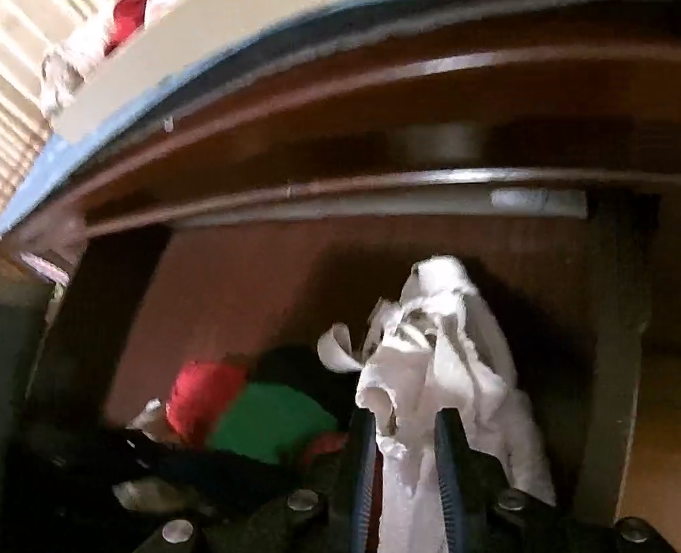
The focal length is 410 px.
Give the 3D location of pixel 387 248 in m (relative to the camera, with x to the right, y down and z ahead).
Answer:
(0.028, -0.017, 0.243)

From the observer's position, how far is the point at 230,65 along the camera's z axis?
3.80 inches

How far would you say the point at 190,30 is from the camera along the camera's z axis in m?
0.131

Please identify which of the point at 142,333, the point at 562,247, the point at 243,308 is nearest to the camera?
the point at 562,247

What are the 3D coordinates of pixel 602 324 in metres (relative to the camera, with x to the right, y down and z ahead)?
(0.072, 0.012, 0.096)

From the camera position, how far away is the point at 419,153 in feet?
0.344

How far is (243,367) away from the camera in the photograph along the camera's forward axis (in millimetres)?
256

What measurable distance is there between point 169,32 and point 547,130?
0.477 feet

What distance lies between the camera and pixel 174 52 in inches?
5.67

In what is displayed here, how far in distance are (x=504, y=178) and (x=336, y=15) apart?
63 mm

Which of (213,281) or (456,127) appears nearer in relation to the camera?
(456,127)

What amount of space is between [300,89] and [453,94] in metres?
0.035

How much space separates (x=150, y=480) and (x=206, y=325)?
0.155m

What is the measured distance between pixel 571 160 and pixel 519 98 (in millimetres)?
27

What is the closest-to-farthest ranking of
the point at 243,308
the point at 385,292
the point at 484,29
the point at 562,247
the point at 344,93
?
the point at 484,29
the point at 344,93
the point at 562,247
the point at 385,292
the point at 243,308

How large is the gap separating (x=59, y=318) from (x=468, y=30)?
392mm

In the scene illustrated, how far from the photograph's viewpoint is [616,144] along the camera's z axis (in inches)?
2.91

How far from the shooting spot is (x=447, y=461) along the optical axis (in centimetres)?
9.2

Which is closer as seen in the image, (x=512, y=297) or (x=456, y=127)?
(x=456, y=127)

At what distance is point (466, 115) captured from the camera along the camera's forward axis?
8.3 cm

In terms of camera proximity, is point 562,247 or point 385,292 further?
point 385,292

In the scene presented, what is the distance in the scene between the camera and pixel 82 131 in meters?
0.224

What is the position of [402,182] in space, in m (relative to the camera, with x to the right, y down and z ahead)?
(0.019, -0.029, 0.123)
